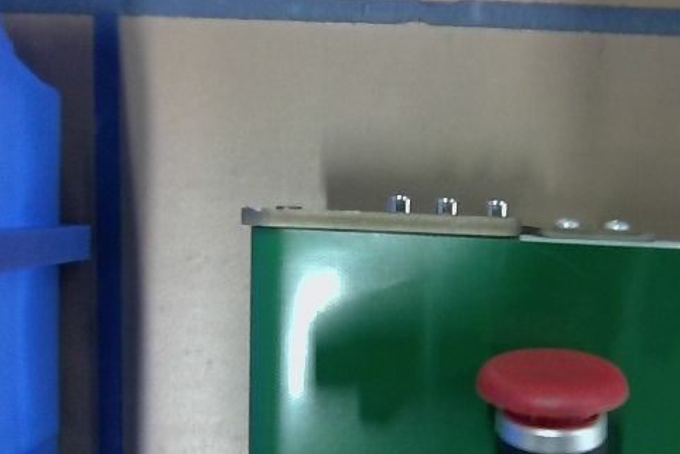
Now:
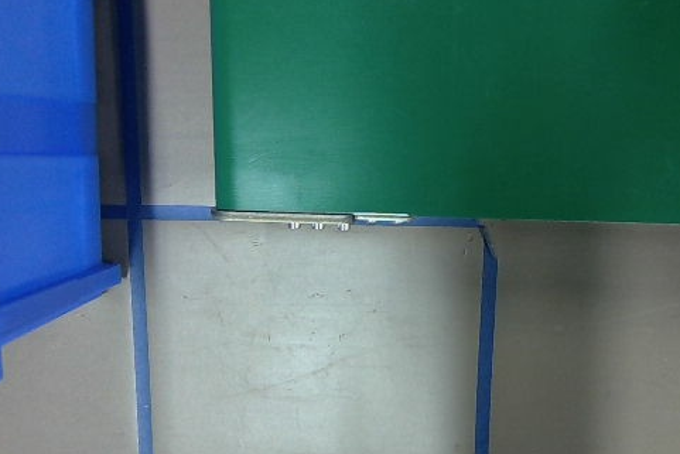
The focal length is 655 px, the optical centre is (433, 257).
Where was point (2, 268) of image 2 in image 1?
out of view
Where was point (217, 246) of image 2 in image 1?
out of view
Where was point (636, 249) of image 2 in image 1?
out of view
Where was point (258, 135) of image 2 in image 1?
out of view
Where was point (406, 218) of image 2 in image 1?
out of view
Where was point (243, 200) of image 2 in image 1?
out of view
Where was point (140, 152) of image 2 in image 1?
out of view
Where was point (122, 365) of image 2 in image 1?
out of view
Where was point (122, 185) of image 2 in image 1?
out of view
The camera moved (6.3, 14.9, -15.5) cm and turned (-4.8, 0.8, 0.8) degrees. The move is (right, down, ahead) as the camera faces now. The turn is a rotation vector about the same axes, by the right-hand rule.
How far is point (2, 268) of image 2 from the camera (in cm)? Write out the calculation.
Match in image 1: out of view, so can't triangulate
Depth ≈ 33.1 cm
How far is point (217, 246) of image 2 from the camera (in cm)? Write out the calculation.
Match in image 1: out of view, so can't triangulate
Depth ≈ 44.4 cm
